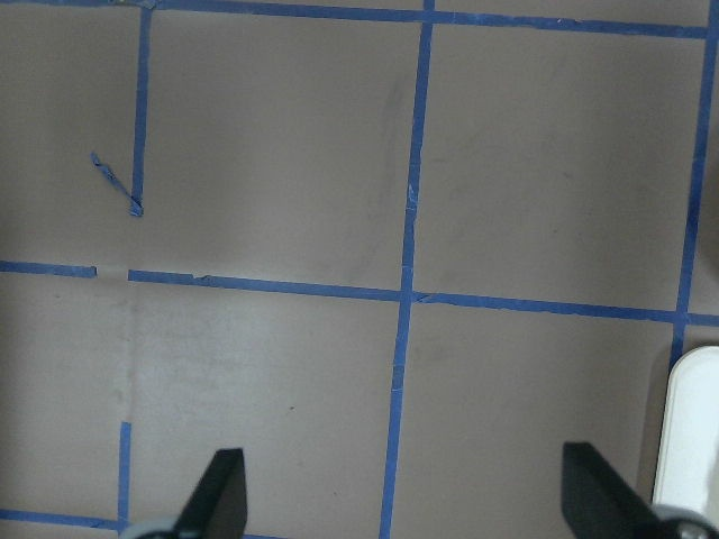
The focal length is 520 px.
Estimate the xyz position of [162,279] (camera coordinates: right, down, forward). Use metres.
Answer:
(-0.178, 0.008, 0.467)

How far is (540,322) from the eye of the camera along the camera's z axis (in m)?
0.455

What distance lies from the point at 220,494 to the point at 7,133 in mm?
477

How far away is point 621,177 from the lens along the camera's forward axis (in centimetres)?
44.2

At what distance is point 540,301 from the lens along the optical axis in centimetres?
45.4

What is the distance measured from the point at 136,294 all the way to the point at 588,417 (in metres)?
0.416

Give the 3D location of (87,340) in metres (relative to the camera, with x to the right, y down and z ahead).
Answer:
(-0.250, 0.065, 0.475)

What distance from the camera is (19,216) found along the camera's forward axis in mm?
469

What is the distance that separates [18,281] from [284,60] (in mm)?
312

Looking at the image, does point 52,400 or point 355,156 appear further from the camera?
point 52,400

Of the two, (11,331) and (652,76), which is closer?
(652,76)

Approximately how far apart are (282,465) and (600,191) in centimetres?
37.0

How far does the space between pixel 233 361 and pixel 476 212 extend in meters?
0.253

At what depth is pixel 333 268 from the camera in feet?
1.509

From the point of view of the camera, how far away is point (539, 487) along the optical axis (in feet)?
1.533

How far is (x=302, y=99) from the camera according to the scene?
449 mm

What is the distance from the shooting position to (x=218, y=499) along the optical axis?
11.9 cm

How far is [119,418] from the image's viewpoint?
479mm

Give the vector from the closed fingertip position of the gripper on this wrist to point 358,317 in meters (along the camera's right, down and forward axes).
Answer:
(-0.014, -0.015, 0.302)

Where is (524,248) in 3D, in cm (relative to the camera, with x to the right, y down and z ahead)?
(14.0, -1.8, 45.1)

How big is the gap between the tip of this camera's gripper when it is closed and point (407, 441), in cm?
32.5

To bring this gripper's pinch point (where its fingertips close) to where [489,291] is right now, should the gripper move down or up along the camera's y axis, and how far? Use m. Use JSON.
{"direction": "up", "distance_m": 0.039}

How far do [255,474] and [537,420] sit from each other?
0.259m

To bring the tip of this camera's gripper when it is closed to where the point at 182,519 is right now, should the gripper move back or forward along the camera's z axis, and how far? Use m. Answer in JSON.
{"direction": "back", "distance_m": 0.049}
